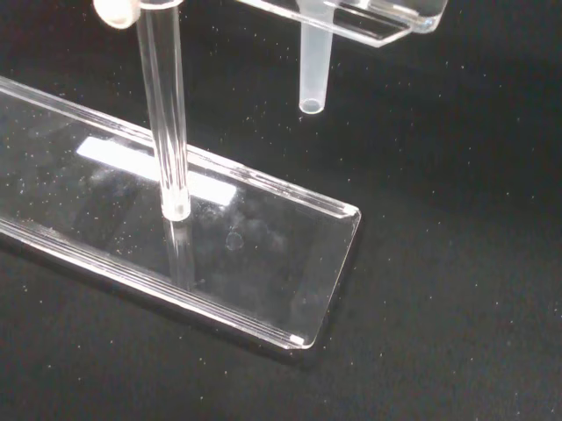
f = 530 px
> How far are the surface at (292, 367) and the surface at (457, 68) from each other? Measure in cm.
Estimated: 27.8 cm.
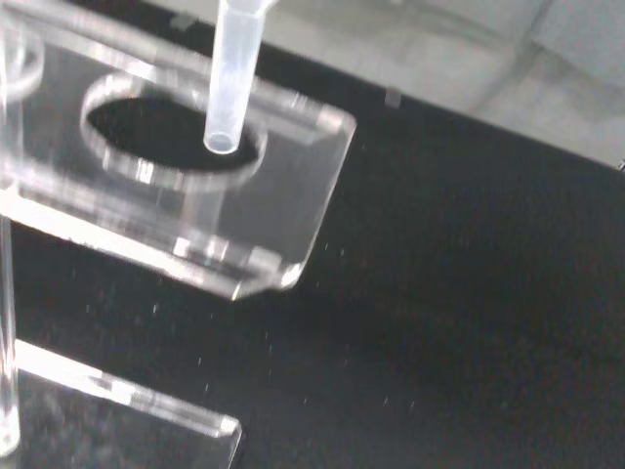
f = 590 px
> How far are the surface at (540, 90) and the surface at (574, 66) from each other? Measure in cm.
Estimated: 6.7 cm.
